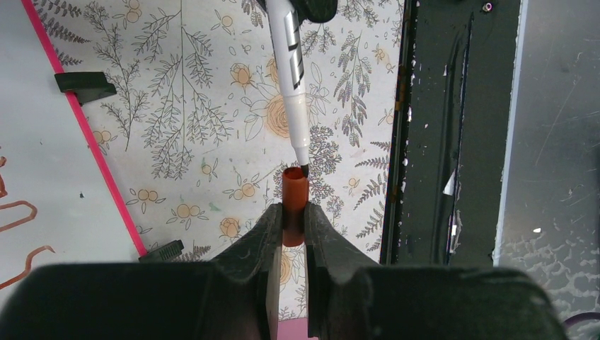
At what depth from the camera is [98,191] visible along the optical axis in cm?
22.9

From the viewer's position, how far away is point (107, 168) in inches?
9.35

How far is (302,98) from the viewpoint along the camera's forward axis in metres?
0.113

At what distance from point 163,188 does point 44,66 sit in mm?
122

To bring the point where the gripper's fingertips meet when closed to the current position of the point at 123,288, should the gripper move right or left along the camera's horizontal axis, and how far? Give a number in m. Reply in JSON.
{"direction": "left", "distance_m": 0.017}

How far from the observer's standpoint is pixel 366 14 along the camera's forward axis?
0.955ft

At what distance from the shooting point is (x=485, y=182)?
0.331 metres

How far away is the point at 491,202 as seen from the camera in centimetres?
33.5

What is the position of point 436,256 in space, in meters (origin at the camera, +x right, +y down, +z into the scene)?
(0.148, 0.090, 0.330)

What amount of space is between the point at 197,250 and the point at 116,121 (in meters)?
0.133

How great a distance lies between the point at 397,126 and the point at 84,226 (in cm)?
28.3

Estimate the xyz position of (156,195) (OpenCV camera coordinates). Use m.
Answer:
(-0.129, 0.020, 0.268)

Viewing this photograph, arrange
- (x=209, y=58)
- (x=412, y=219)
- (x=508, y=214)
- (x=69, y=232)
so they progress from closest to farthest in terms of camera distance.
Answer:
(x=69, y=232)
(x=209, y=58)
(x=412, y=219)
(x=508, y=214)

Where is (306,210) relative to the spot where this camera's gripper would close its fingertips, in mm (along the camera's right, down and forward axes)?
(4, -3, -21)

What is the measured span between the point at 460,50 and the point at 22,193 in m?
0.388

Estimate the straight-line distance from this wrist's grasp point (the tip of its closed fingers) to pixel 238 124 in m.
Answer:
0.153

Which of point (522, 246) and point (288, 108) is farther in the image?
point (522, 246)

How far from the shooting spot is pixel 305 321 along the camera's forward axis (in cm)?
30.0

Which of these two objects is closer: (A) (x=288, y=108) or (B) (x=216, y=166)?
(A) (x=288, y=108)

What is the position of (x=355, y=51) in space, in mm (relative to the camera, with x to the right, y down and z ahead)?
(52, -117, 292)

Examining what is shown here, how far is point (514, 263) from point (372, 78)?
0.885 feet

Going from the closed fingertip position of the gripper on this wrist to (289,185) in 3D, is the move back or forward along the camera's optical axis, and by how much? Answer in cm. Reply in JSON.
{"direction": "back", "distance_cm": 1.9}

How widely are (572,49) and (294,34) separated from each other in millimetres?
396

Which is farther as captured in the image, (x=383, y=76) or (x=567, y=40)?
(x=567, y=40)

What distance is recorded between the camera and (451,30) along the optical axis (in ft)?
1.009

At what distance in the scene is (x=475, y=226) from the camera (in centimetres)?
33.3

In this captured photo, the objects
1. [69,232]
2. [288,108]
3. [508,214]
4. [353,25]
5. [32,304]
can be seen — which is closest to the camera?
[32,304]
